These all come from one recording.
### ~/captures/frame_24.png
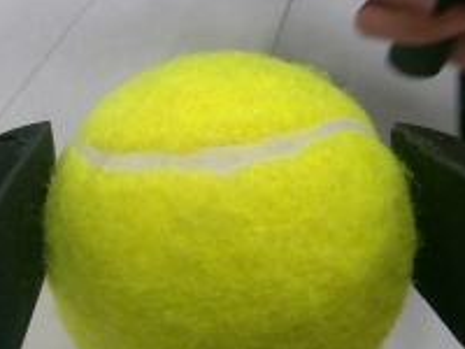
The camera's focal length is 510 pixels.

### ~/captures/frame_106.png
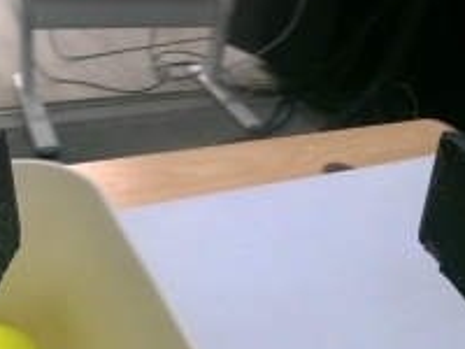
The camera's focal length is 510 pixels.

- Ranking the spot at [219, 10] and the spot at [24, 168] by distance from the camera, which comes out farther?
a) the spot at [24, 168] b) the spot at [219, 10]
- b
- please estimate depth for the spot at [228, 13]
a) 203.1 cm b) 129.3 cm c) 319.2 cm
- a
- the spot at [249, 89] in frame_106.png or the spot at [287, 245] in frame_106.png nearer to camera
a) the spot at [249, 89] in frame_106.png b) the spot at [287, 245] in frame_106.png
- b
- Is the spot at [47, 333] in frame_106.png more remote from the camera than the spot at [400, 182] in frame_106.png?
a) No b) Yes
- a
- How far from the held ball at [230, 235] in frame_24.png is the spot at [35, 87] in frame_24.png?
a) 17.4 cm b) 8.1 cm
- a
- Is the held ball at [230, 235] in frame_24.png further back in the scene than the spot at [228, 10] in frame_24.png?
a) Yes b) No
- b
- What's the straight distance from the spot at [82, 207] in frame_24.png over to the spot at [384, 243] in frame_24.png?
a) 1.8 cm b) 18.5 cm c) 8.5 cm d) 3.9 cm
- d
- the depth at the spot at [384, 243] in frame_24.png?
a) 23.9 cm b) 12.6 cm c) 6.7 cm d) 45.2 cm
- c
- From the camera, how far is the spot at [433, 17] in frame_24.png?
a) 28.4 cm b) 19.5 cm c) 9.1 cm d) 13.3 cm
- b
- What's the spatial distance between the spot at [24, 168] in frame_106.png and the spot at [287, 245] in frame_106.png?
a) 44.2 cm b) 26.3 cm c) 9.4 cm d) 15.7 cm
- b
